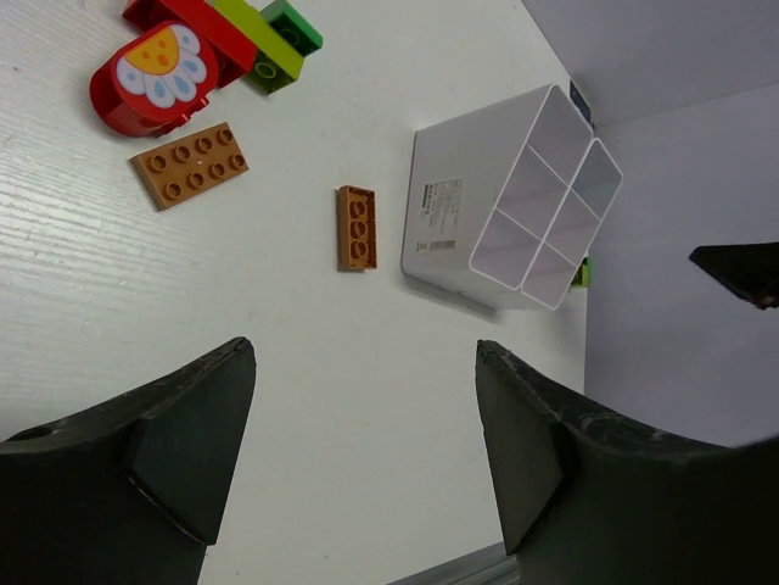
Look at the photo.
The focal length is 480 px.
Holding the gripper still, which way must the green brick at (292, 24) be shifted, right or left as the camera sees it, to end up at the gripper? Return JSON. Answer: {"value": "right"}
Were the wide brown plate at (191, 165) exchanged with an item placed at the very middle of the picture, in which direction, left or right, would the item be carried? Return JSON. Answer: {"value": "left"}
